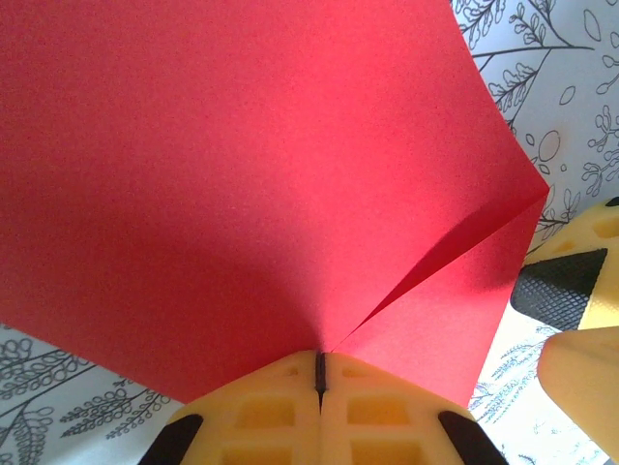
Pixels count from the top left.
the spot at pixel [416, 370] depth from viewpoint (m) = 0.11
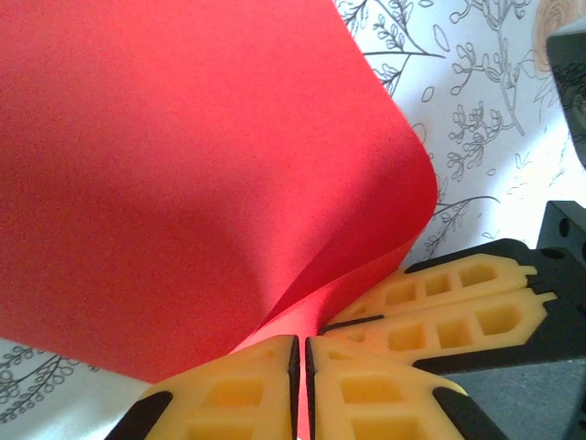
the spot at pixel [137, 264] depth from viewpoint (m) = 0.08
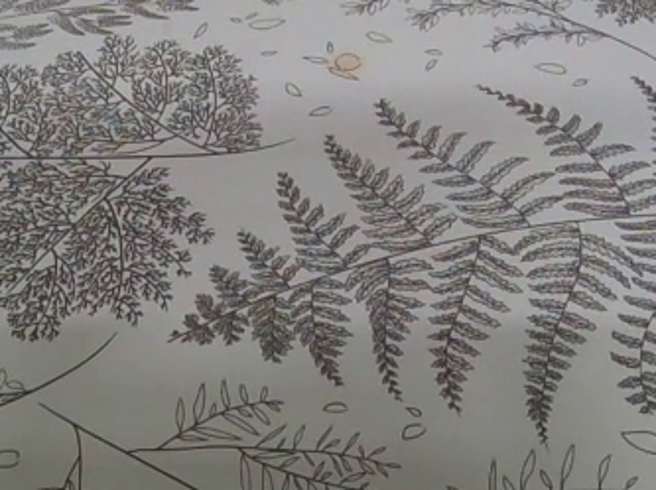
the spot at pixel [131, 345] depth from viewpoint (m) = 0.18
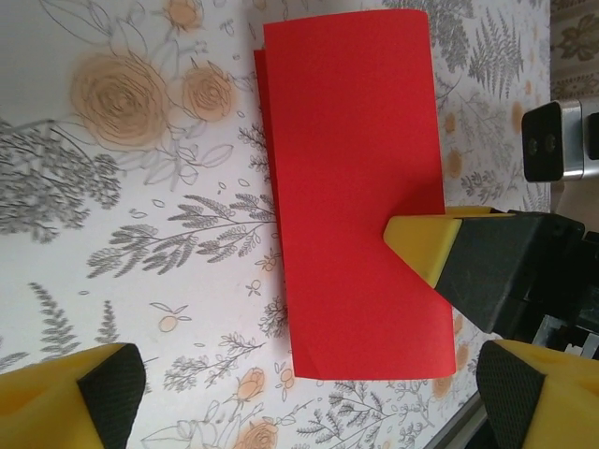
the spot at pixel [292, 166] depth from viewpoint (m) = 0.19
